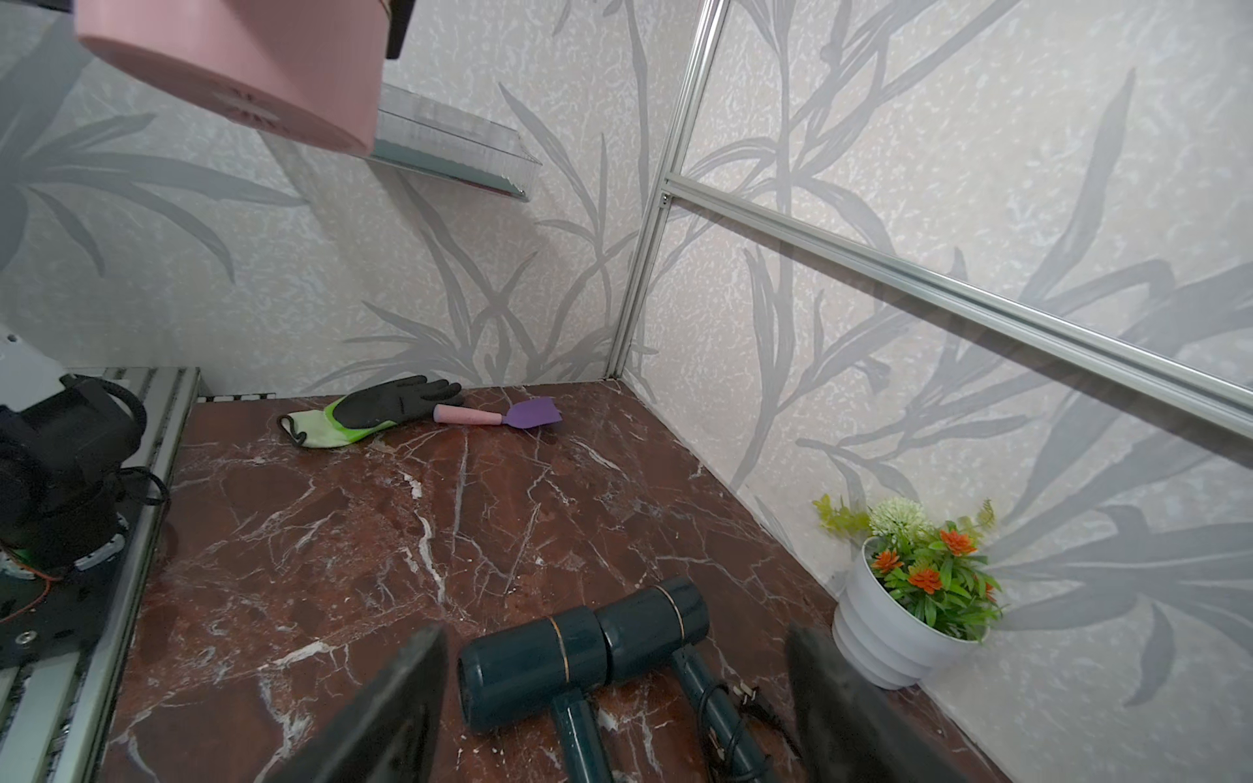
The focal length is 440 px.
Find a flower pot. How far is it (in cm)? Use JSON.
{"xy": [894, 648], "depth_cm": 46.3}
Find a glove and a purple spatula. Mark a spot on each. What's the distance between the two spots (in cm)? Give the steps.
Glove: pixel (402, 400), depth ≈ 66.5 cm
Purple spatula: pixel (537, 412), depth ≈ 74.7 cm
Gap across the image ≈ 19.1 cm
Depth gap = 74.7 - 66.5 = 8.2 cm
Distance = √(gap across the image² + depth gap²) = √(19.1² + 8.2²) = 20.8 cm
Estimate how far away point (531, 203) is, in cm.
76.7
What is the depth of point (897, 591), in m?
0.461
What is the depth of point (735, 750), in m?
0.372
